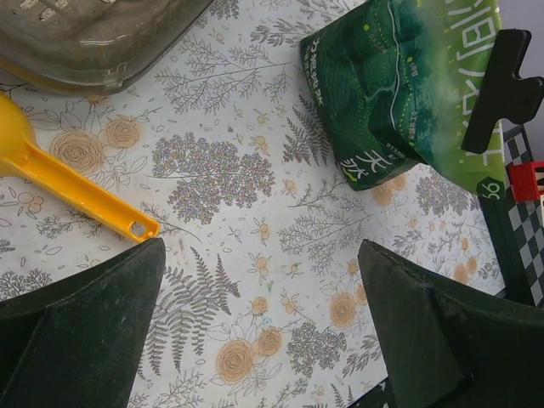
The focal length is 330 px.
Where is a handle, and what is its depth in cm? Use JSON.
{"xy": [52, 174], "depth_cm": 25.2}
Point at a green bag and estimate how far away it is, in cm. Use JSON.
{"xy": [395, 70], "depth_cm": 31.6}
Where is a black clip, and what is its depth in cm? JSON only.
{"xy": [508, 97], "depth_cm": 27.3}
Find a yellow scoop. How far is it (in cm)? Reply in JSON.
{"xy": [23, 159], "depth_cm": 23.9}
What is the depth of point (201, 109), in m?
0.335
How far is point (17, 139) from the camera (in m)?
0.230
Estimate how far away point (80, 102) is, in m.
0.279
